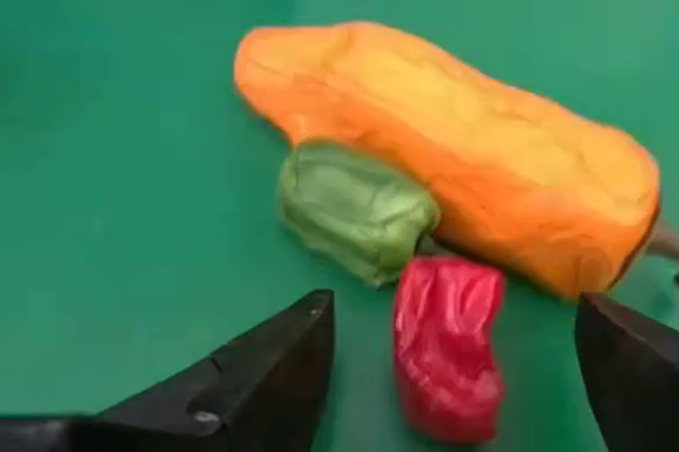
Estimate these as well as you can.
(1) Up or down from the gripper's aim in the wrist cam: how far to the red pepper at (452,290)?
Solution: 0.9 centimeters up.
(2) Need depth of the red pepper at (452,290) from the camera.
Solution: About 10.1 centimeters from the camera.
